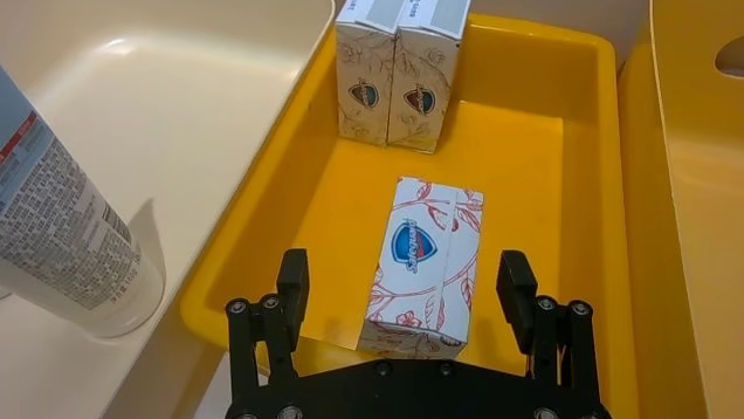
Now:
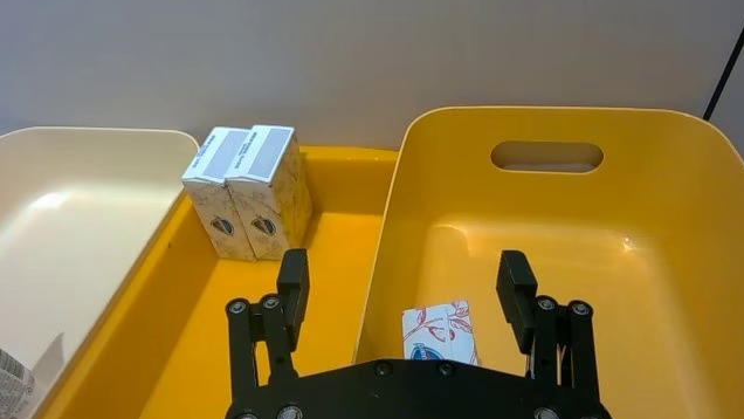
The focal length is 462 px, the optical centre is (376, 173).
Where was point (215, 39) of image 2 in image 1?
out of view
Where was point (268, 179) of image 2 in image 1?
[457, 36]
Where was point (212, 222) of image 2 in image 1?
[351, 88]
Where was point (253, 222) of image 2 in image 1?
[407, 94]
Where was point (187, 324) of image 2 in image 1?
[308, 210]
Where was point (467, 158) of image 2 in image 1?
[686, 52]
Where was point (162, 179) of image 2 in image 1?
[263, 38]
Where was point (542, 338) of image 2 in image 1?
on the gripper
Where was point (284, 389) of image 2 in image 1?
on the gripper
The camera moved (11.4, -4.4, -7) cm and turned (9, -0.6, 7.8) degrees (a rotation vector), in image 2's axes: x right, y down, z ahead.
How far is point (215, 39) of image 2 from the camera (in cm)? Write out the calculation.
In image 1: out of view, so can't triangulate
Depth by eye ≈ 34.2 cm
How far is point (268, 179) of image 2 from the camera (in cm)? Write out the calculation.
In image 1: (457, 36)
Lens distortion: small
Corrected for the turn = (457, 36) rotated by (-9, 0.6, -7.8) degrees = (445, 102)
Disparity in x = 445 − 268 = 177 px
Pixels from centre = 445 − 376 = 69 px
Depth = (focal length × move right − pixels from centre × move ahead) ÷ disparity = (462 × 11.4 − 69 × (-7)) ÷ 177 = (5266.8 − (-483)) ÷ 177 = 5749.8 ÷ 177 = 32.5 cm
